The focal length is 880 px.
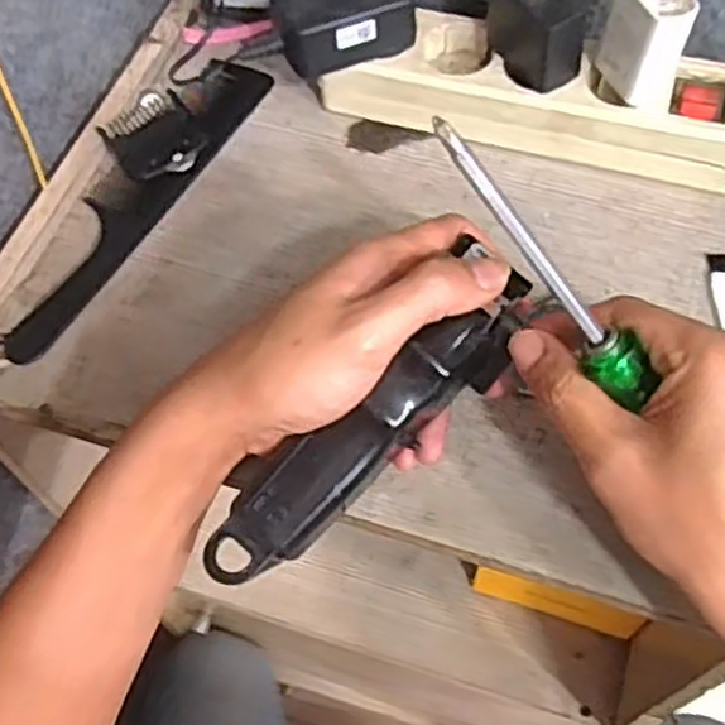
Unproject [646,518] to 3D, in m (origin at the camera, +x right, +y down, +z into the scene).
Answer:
(0.098, 0.054, 0.299)

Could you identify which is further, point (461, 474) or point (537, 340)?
point (461, 474)

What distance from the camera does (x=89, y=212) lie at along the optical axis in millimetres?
483

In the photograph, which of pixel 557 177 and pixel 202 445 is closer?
pixel 202 445

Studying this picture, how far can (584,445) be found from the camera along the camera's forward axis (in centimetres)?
31.6

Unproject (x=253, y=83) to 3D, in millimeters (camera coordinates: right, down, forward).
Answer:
(-63, -161, 522)

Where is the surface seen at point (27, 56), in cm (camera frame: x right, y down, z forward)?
(-16.5, -15.1, 44.9)

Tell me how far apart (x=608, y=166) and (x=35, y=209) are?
0.984 feet

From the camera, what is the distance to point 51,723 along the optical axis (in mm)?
349

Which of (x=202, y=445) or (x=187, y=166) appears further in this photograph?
(x=187, y=166)

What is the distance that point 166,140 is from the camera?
0.496 metres

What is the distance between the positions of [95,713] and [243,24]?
1.261 feet

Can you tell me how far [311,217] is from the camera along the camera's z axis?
0.474 metres

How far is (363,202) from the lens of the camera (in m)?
0.478

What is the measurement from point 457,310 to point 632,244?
15.5cm

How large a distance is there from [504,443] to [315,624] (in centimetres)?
30.0

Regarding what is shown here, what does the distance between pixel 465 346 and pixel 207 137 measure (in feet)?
0.728

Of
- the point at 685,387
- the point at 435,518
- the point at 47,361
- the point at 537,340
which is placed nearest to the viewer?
the point at 685,387

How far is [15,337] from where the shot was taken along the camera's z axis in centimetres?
44.2

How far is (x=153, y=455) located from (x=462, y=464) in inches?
5.35

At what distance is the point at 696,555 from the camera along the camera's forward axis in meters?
0.288

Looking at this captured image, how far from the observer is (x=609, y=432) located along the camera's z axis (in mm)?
312

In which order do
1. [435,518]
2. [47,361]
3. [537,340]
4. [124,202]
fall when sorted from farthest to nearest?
[124,202] → [47,361] → [435,518] → [537,340]
